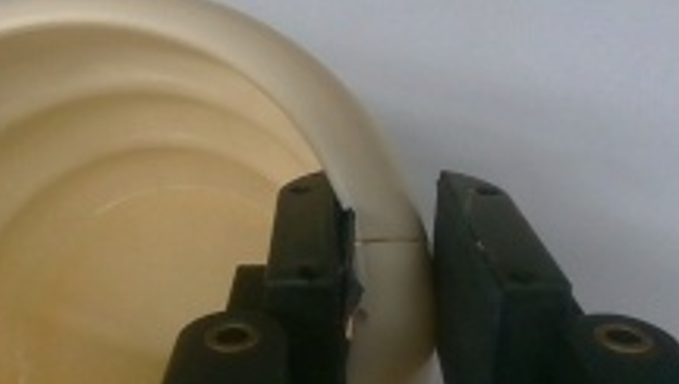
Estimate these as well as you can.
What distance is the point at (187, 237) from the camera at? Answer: Along the camera's viewing axis, the point at (187, 237) is 15.5 cm out.
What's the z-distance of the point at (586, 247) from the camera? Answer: The camera sees the point at (586, 247) at a depth of 20.2 cm.
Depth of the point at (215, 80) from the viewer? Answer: The point at (215, 80) sits 10.9 cm from the camera.
